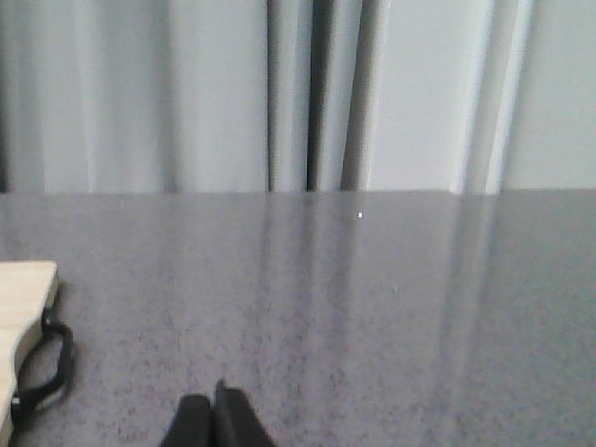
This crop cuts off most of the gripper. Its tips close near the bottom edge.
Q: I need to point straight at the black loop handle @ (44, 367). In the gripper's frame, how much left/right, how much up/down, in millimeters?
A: left 98 millimeters, down 98 millimeters
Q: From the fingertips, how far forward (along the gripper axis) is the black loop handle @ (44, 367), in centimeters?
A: 20.3 centimeters
